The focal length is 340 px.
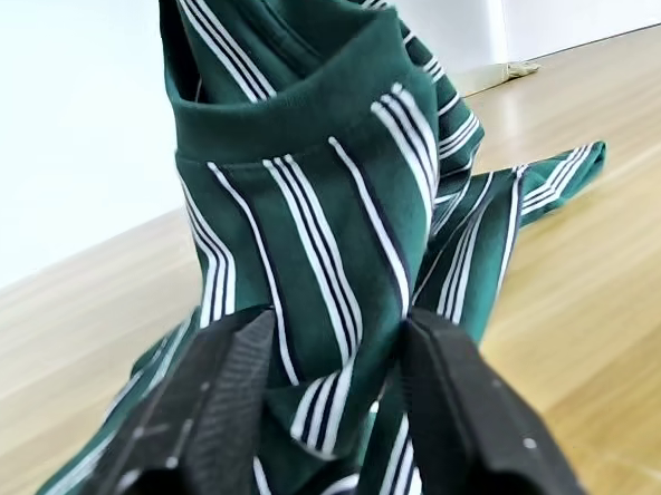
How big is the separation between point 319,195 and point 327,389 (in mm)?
57

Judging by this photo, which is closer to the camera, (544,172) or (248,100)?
(248,100)

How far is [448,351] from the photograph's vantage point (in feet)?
0.221

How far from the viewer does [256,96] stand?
0.109 metres

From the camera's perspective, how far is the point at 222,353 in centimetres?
6.7

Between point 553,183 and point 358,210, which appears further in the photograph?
point 553,183

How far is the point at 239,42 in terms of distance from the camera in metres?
0.111

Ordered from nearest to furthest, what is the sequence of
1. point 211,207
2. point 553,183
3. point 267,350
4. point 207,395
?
point 207,395, point 267,350, point 211,207, point 553,183

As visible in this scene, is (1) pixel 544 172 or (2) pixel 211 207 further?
(1) pixel 544 172

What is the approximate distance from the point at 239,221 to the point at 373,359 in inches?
2.51

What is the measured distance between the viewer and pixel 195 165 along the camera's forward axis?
0.389ft

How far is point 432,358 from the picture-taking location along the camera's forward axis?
0.067m

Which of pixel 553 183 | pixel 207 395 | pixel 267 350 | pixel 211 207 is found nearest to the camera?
pixel 207 395

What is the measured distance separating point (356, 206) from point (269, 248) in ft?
0.101

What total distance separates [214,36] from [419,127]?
0.233 ft

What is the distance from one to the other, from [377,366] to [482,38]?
94.3cm

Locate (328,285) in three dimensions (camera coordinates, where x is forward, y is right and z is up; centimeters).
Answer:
(10.0, -0.1, -1.2)

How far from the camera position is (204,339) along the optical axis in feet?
0.235

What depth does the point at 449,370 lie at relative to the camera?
0.063 metres

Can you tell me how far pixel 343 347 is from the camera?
0.096 metres

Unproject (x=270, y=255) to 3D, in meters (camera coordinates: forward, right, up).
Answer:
(0.109, -0.019, -0.003)

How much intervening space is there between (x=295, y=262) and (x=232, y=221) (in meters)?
0.030

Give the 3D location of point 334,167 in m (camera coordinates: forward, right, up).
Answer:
(0.103, 0.001, 0.024)
